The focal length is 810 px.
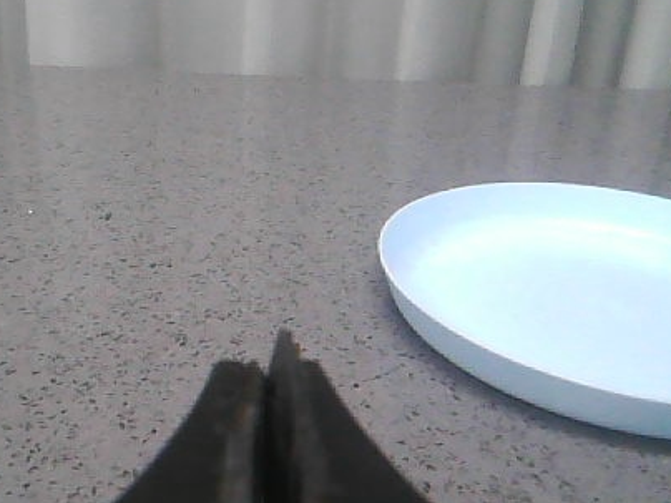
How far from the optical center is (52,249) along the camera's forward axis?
1.146 ft

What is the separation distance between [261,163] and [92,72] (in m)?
0.26

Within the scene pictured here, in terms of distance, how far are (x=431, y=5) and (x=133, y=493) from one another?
2.107ft

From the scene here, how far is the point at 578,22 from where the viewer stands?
68.9 centimetres

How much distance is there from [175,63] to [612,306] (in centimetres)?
47.6

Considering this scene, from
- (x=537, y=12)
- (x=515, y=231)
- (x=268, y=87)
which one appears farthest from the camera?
(x=537, y=12)

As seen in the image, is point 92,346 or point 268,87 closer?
point 92,346

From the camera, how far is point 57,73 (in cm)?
64.3

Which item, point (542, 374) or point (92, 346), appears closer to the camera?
point (542, 374)

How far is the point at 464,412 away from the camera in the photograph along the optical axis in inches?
10.47

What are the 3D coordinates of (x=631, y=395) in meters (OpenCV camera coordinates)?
(0.086, 0.042, 0.247)

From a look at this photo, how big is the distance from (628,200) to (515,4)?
338mm

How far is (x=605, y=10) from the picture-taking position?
69.6 centimetres

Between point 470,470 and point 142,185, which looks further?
point 142,185

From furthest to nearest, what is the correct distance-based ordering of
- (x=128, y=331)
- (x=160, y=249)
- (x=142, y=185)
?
(x=142, y=185) > (x=160, y=249) > (x=128, y=331)

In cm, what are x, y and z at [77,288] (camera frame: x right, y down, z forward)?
(-10.3, 1.5, 32.0)

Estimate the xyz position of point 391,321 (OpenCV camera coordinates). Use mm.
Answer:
(21, 27, 316)

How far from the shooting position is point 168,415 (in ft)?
0.82

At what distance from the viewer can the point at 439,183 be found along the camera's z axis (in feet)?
1.53

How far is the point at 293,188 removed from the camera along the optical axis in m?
0.44

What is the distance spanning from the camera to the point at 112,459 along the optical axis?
0.753ft

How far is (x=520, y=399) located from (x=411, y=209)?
122 millimetres

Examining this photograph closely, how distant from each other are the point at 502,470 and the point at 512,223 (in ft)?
0.59
